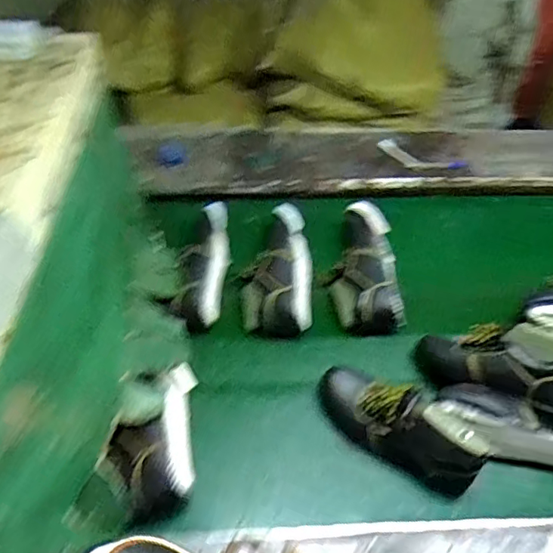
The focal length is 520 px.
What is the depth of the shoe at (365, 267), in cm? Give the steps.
Edges: (352, 202), (374, 335)
Physical size across the view: about 27.2 cm
Size in pixels = sqrt((374 - 352)^2 + (335 - 202)^2) = 135 px
Depth = focal length * physical size / size in pixels = 520 * 27.2 / 135 = 104.8 cm
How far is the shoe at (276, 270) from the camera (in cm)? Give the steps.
Edges: (283, 203), (282, 338)
Physical size across the view: about 27.4 cm
Size in pixels = sqrt((283 - 282)^2 + (338 - 203)^2) = 135 px
Depth = focal length * physical size / size in pixels = 520 * 27.4 / 135 = 105.5 cm
